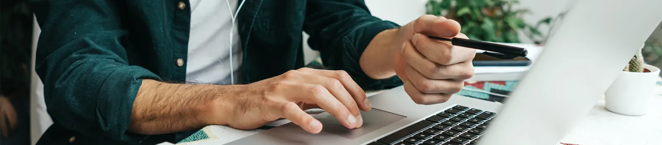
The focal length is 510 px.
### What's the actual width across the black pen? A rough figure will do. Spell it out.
one centimetre

